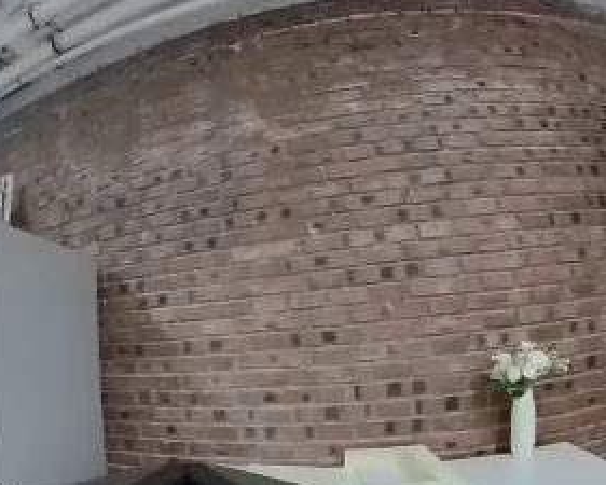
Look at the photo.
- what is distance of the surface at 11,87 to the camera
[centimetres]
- roughly 116.8 cm
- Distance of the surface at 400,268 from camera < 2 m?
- yes
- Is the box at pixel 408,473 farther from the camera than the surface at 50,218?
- no
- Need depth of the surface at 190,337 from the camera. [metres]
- roughly 0.996 m
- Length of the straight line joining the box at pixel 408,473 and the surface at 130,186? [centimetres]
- roughly 134.3 cm
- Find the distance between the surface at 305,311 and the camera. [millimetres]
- roughly 1015 mm
